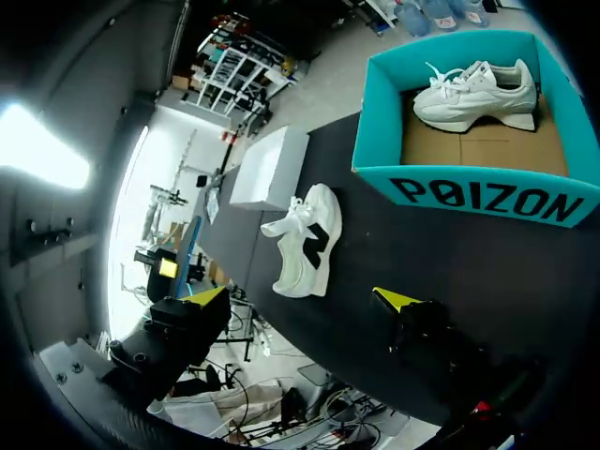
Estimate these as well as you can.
The depth of pixel <354, 93> is 67.1 in.
The estimated depth of pixel <223, 165> from the camera is 185.9 in.
Judging by eye, pixel <338, 97> is 74.5 in from the camera.
The distance of pixel <309, 374> from pixel <338, 97> is about 99.5 in.
The z-distance from the camera to pixel <365, 325> is 14.1 in.
Judging by eye, pixel <431, 237> is 11.9 in from the camera.
